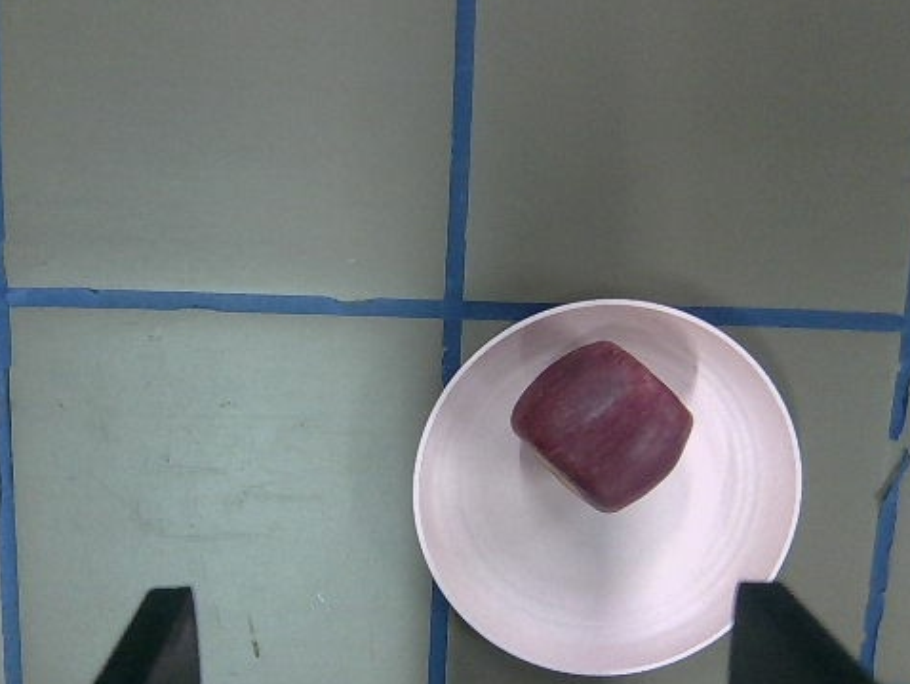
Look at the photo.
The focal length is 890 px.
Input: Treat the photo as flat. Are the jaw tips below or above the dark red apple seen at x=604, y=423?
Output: Below
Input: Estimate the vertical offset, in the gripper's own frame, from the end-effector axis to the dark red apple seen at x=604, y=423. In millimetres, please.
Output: 26mm down
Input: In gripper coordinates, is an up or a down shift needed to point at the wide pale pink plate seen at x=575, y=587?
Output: Down
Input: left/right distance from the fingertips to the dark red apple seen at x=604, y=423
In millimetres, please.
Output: 76mm right
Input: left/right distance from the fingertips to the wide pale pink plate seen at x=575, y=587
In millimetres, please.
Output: 79mm right
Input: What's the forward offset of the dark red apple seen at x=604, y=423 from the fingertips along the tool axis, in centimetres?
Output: Approximately 24.5cm
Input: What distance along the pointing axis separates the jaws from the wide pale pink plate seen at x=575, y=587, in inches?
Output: Approximately 12.2in
